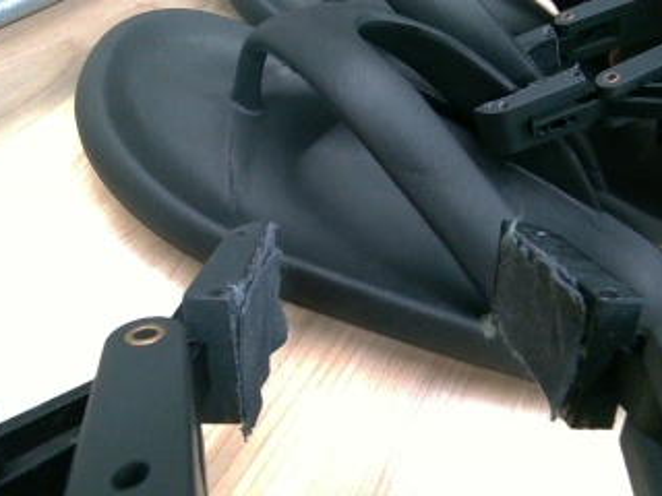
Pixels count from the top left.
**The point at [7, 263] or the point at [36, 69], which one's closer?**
The point at [7, 263].

